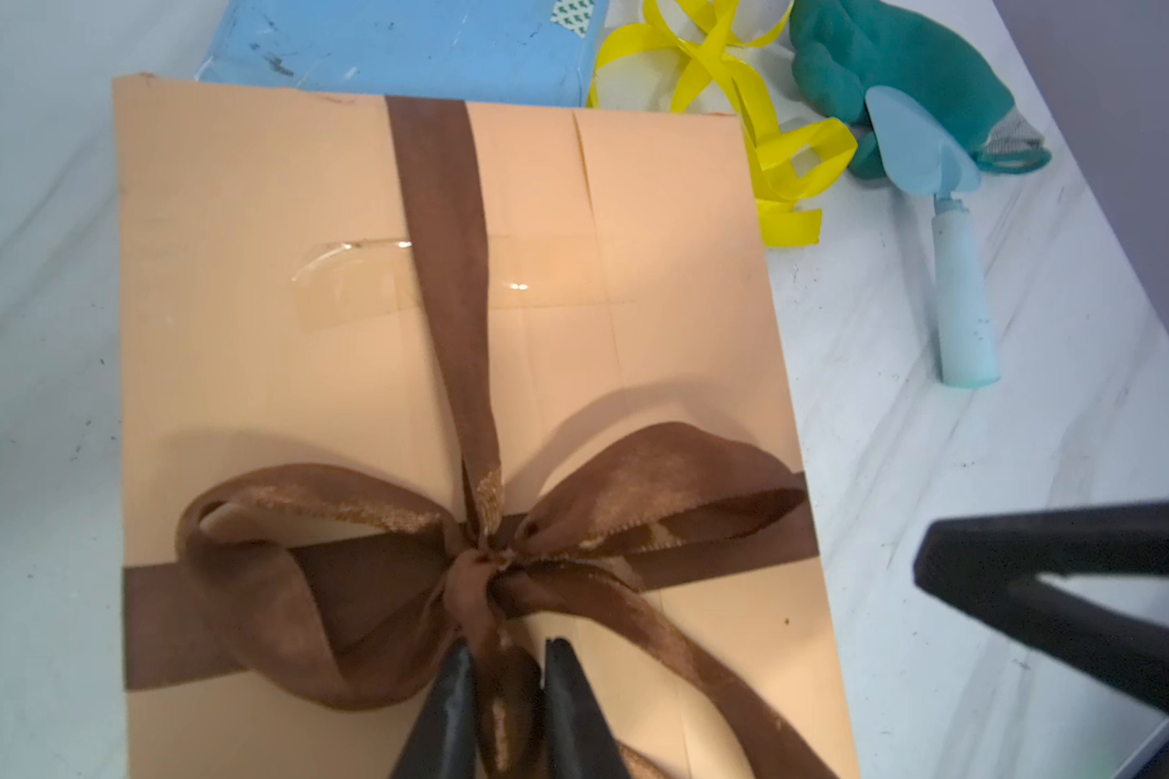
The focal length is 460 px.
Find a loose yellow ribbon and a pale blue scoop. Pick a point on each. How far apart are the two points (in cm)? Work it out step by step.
Loose yellow ribbon: pixel (788, 149), depth ≈ 28.5 cm
Pale blue scoop: pixel (958, 283), depth ≈ 28.2 cm
Offset across the image ≈ 13.0 cm
Depth offset = 28.5 − 28.2 = 0.3 cm
Distance = √(offset across the image² + depth offset²) = √(13.0² + 0.3²) = 13.0 cm
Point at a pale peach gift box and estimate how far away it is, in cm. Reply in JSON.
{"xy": [270, 283], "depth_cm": 10.0}
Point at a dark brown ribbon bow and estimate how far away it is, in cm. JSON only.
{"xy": [483, 568], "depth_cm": 9.3}
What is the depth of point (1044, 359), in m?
0.32
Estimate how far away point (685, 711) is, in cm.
10.6
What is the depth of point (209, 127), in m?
0.10
